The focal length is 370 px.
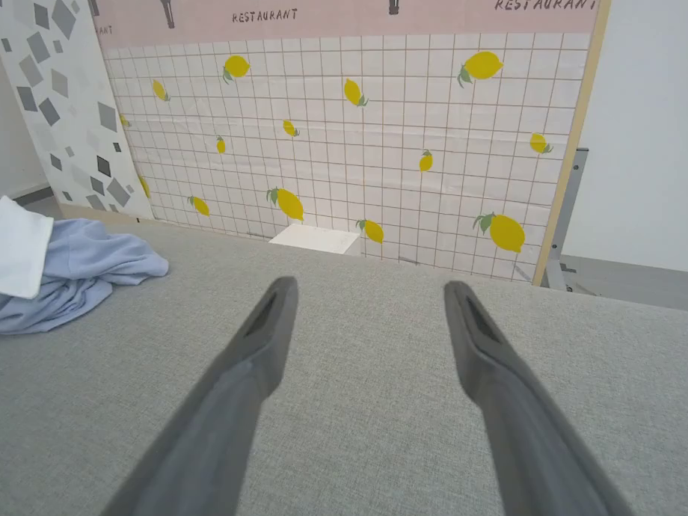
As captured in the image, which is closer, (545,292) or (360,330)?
(360,330)

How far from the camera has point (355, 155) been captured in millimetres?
925

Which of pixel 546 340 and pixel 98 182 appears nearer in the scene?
pixel 546 340

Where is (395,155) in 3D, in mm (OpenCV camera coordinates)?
(125, -249, 885)

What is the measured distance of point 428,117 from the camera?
0.81 m

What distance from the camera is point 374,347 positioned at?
1.028 ft

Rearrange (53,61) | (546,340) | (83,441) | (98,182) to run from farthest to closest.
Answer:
1. (98,182)
2. (53,61)
3. (546,340)
4. (83,441)

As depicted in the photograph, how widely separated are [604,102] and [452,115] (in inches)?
14.57

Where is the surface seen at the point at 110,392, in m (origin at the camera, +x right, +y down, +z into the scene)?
(-0.182, 0.105, 0.289)

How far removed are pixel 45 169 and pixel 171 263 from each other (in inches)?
57.38

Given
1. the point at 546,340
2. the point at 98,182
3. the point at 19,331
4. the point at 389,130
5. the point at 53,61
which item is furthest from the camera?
the point at 98,182

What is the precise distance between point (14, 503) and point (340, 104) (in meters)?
0.86

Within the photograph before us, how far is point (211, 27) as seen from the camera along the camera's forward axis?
911 mm

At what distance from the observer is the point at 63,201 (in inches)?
61.01

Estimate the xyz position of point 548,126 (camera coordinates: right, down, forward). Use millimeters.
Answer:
(415, -268, 726)

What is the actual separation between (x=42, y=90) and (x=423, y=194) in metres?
1.36

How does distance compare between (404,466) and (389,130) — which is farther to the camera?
(389,130)

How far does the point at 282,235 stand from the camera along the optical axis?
1040 mm

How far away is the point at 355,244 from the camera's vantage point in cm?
100.8

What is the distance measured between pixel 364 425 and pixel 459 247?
2.464ft

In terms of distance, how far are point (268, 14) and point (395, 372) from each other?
885mm

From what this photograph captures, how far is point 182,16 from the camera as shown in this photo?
92.7cm

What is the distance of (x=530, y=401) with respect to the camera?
6.7cm
